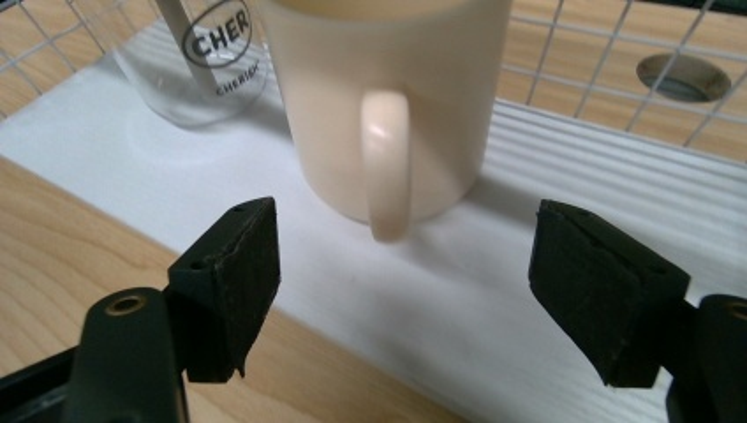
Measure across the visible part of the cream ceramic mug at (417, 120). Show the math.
Physical span ≈ 7.4 cm
Endpoints: (289, 120), (488, 120)
Span in the image = 488 − 289 = 199 px
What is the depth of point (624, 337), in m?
0.069
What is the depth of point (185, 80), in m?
0.182
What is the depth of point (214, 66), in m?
0.181
